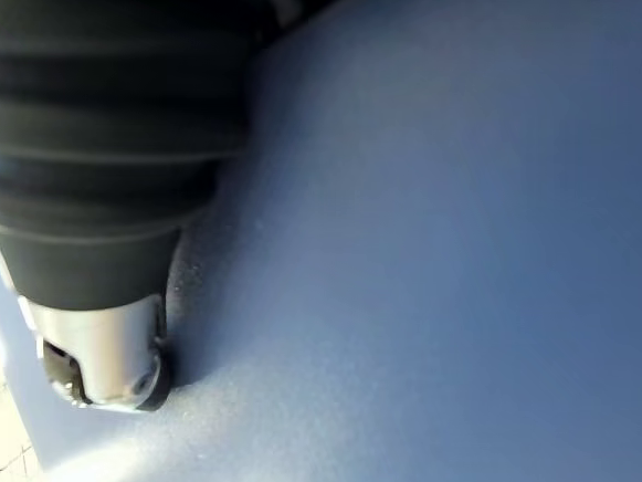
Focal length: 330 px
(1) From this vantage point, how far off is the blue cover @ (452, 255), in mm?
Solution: 76 millimeters
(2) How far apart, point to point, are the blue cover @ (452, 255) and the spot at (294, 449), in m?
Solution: 0.072 meters
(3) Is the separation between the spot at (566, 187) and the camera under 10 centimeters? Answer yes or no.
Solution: yes
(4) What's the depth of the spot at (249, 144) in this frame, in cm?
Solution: 10.0 centimeters
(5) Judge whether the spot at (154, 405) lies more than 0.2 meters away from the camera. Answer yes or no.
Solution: no
